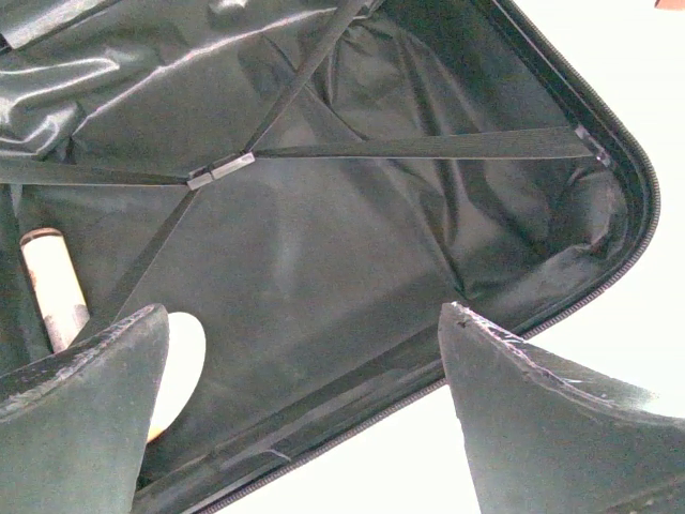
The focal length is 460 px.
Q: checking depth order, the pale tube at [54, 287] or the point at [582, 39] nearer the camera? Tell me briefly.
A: The pale tube at [54, 287], it seems.
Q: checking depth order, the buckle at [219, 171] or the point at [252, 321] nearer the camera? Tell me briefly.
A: The buckle at [219, 171], it seems.
